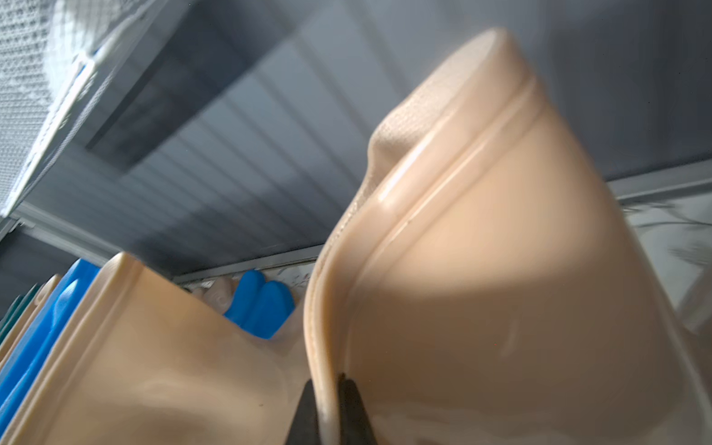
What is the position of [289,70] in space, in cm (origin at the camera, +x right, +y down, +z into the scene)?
(-6.3, -13.1, 28.1)

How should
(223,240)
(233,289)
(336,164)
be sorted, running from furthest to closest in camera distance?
(223,240), (233,289), (336,164)

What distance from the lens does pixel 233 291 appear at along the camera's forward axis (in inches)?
22.34

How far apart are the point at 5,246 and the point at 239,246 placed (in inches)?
21.64

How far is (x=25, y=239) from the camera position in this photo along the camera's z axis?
2.169ft

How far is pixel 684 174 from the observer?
0.931 feet

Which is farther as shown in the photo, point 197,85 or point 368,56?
point 197,85

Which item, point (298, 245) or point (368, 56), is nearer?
point (368, 56)

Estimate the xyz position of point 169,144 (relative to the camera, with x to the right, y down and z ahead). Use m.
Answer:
(-0.254, -0.099, 0.395)

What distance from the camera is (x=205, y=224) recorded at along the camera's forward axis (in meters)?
0.570

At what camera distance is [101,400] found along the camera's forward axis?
0.656 feet

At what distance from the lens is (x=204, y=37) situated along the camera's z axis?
0.266 metres

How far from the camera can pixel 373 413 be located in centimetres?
9.9

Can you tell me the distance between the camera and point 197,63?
0.947 feet

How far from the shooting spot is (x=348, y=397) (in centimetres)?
7.9

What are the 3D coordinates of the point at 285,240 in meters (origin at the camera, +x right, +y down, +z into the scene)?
(-0.135, 0.031, 0.564)

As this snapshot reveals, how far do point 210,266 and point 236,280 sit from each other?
0.213 meters

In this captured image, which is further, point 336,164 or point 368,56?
point 336,164

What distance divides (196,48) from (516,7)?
0.265 m

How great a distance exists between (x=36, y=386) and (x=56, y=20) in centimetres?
21.3

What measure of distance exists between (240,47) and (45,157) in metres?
0.195

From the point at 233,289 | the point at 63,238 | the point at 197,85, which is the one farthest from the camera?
the point at 63,238

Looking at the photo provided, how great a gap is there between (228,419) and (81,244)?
75.2 cm
